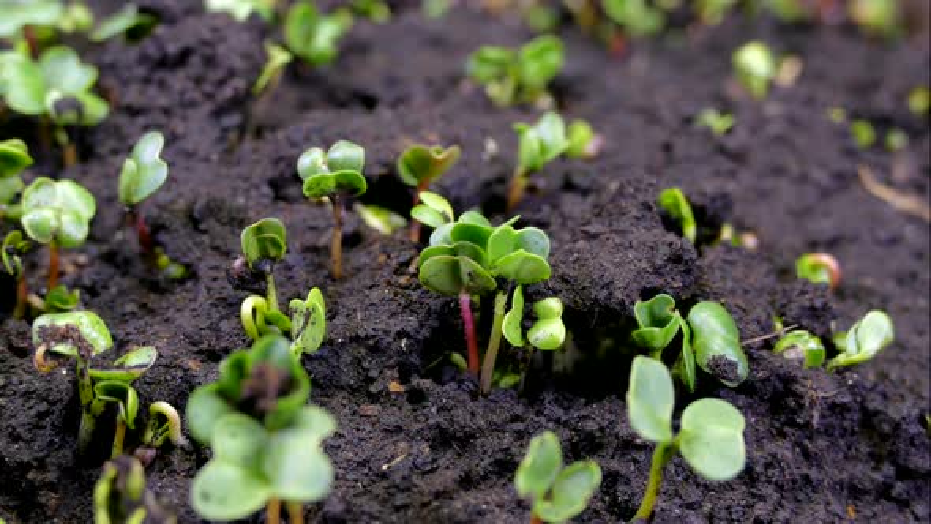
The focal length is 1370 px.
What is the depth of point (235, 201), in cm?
36.1
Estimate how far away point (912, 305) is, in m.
0.394
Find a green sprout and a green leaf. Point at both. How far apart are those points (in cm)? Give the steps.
Green sprout: pixel (480, 275), depth ≈ 29.8 cm
Green leaf: pixel (650, 400), depth ≈ 27.0 cm
Offset in the image plane ≈ 4.1 cm
Depth offset = 29.8 - 27.0 = 2.8 cm
Total distance = √(offset in the image plane² + depth offset²) = √(4.1² + 2.8²) = 5.0 cm
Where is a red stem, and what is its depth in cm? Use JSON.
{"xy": [469, 332], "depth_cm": 31.6}
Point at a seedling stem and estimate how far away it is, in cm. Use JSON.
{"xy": [493, 341], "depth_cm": 31.1}
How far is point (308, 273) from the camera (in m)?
0.344
